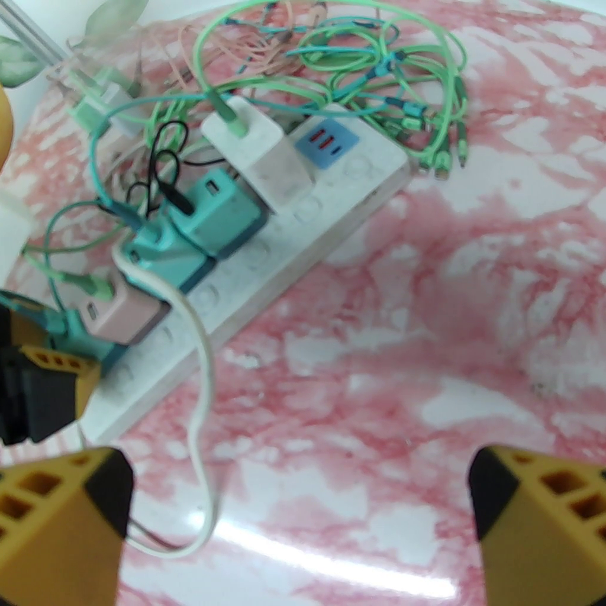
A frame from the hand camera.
Which way does the white power strip at pixel x=314, y=230 slide in the picture if it's pulled toward the pink USB adapter at pixel x=124, y=317, right or left?

left

Suppose the pink USB adapter at pixel x=124, y=317 is moved to where the white power strip at pixel x=314, y=230 now sits. Which way does it go in the image, right or left?

right

With y growing downward, would a filter keeping objects whose y is greater than the y of the pink USB adapter at pixel x=124, y=317 keep the white charger at pixel x=260, y=153?

no

